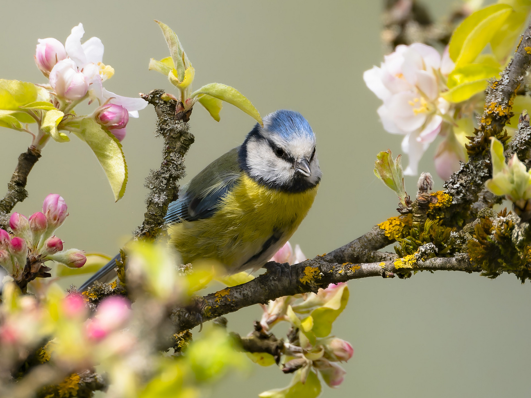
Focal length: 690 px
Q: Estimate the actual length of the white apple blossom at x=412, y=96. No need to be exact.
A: around 2 inches
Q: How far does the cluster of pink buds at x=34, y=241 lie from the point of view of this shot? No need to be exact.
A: around 9 inches
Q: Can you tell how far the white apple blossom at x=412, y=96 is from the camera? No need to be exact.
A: around 11 inches
